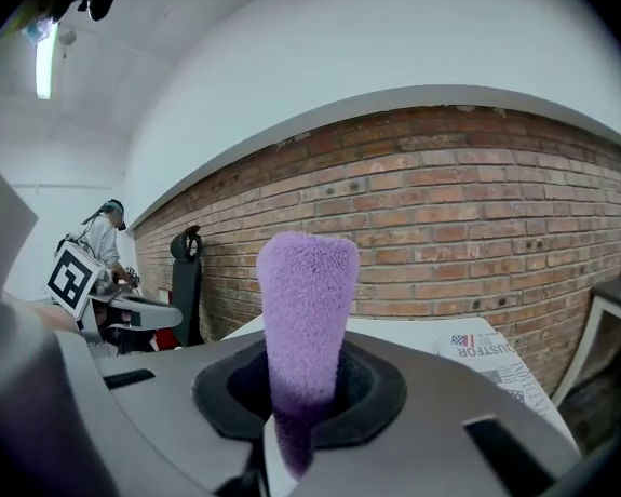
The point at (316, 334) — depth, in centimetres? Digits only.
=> 6.2
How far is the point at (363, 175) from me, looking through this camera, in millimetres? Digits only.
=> 502
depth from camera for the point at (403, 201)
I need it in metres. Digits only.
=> 0.462
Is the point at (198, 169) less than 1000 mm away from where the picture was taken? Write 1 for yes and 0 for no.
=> 1
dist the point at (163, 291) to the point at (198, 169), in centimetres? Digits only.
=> 135.3
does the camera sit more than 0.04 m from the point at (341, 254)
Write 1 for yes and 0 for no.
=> 1
